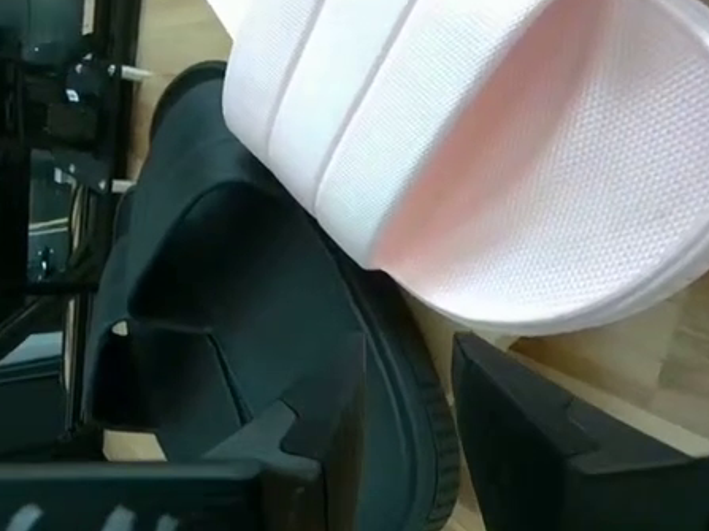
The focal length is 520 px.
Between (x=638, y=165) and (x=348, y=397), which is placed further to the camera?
(x=638, y=165)

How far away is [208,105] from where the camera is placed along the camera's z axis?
0.660 ft

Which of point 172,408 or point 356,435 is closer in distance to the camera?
point 356,435

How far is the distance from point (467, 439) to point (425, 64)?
7.6cm

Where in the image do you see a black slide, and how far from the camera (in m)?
(259,297), 0.206 m

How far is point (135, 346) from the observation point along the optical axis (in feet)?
0.83

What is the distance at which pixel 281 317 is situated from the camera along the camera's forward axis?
0.643 feet

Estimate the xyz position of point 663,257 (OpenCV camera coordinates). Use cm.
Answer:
(6.3, -0.2, 10.3)

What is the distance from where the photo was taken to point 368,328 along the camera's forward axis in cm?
16.5

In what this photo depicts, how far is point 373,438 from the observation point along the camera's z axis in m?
0.16

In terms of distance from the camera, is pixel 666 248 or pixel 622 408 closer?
pixel 666 248

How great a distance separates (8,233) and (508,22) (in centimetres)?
91.8

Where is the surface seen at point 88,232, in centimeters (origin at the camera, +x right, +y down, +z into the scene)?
(-27.7, -3.5, 53.7)

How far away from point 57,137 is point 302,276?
414 millimetres

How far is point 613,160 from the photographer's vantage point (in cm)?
11.1

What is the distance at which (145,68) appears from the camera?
480 mm

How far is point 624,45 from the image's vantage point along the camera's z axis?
4.12 inches

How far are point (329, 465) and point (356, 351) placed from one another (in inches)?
1.38

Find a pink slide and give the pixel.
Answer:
(544,154)
